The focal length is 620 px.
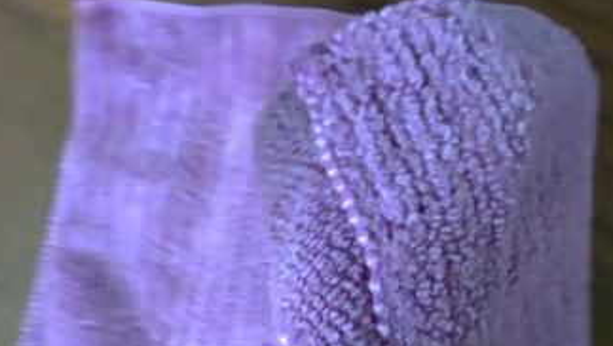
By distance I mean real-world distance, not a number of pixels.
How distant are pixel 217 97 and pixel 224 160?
0.02m

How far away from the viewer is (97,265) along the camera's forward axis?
0.744 feet

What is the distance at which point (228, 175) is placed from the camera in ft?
0.72

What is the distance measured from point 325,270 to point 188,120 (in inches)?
6.00

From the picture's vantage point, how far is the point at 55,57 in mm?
255

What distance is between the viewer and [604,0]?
19.7cm

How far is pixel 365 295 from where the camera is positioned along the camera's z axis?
0.08 meters

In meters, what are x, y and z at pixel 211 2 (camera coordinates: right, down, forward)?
(-0.034, -0.062, 0.239)

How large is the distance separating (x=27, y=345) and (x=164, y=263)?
6.1 cm

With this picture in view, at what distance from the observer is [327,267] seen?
0.288 ft

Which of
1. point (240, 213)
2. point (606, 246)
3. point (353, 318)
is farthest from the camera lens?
point (240, 213)

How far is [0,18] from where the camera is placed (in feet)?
0.87

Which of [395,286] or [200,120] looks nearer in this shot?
[395,286]

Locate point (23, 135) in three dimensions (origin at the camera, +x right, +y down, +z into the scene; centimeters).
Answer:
(-10.7, -1.3, 25.3)

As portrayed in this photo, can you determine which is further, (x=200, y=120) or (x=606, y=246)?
(x=200, y=120)

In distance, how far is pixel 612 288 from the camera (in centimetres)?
17.9

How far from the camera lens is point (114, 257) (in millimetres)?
225

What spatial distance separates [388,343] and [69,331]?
0.17 meters

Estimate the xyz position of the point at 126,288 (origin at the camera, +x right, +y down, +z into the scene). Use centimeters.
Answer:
(-6.2, 4.1, 22.1)

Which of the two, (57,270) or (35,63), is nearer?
(57,270)

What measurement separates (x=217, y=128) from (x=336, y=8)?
6.0 cm

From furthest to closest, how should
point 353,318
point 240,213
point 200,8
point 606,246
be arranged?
point 200,8 → point 240,213 → point 606,246 → point 353,318
